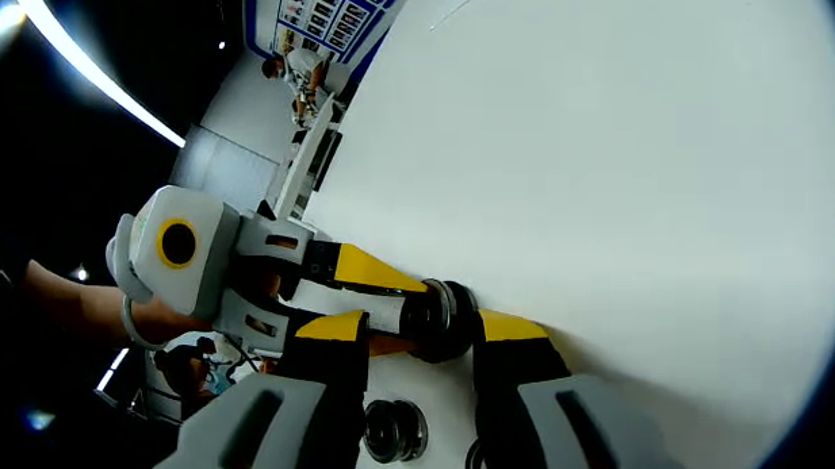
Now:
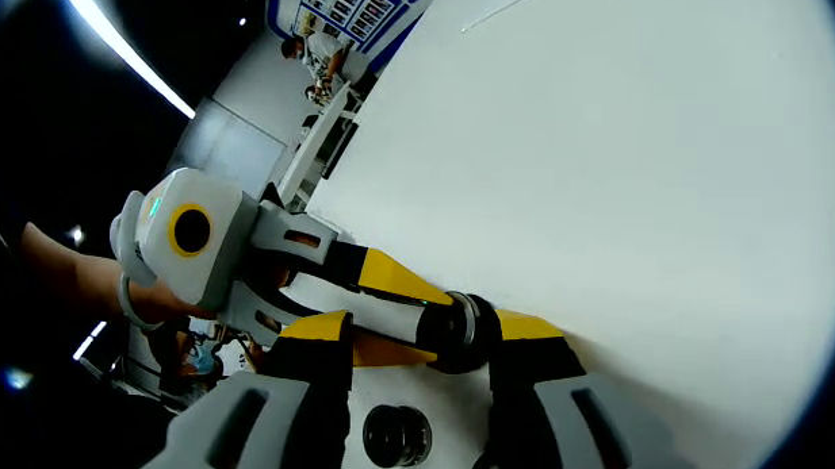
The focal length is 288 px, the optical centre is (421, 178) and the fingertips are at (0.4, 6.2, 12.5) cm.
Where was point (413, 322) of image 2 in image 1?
[395, 313]
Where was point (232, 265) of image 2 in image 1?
[220, 274]
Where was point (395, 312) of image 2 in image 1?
[379, 305]
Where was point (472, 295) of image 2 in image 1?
[449, 281]
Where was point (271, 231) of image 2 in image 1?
[253, 238]
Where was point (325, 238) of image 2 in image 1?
[302, 239]
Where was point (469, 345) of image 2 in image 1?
[447, 330]
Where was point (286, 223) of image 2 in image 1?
[267, 229]
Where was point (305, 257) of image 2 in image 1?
[286, 259]
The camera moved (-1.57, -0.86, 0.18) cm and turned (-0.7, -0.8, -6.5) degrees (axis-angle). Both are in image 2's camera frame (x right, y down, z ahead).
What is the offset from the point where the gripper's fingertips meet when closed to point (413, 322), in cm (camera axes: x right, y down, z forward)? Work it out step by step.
Same point in image 1: (395, 313)
Lens distortion: too large to triangulate
Depth ≈ 17.2 cm
Right of the camera ≈ -0.5 cm
Down from the camera ≈ 9.4 cm
Offset = (right, down, depth) - fingertips = (-0.5, 9.4, 17.2) - (0.4, 6.2, 12.5) = (-0.9, 3.2, 4.7) cm
Between the fingers? no
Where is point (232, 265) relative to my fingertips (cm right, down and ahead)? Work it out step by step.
Same point in image 1: (220, 274)
Lens distortion: large, but it has little effect on this depth
Corrected for the turn = (220, 274) rotated by (0.7, 0.8, 6.5) degrees = (217, 246)
Shift in y = 246 - 265 = -19 px
Pixels from centre = 246 - 178 = 68 px
Depth = (focal length * move down - pixels from centre * move ahead) / shift = (288 * (-0.86) - 68 * 0.18) / (-19) = (-247.68 - 12.24) / (-19) = -259.92 / (-19) = 13.7 cm
Right of the camera ≈ -11.1 cm
Down from the camera ≈ 5.1 cm
Offset = (right, down, depth) - fingertips = (-11.1, 5.1, 13.7) - (0.4, 6.2, 12.5) = (-11.5, -1.1, 1.2) cm
Between the fingers? no
